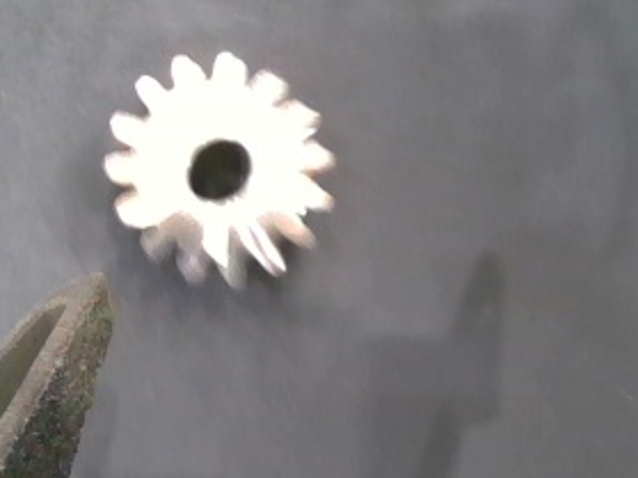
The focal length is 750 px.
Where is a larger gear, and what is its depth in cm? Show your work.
Position in the image: (216, 165)
Edge pixels: (135, 87), (289, 241)
Apparent size = √((289 - 135)² + (241 - 87)²) = 218 px
Real size ≈ 4.8 cm
Distance from the camera = focal length × real size / apparent size = 750 × 4.8 / 218 = 16.5 cm
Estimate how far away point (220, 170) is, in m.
0.177
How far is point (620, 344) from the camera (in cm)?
23.1
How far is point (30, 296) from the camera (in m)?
0.195
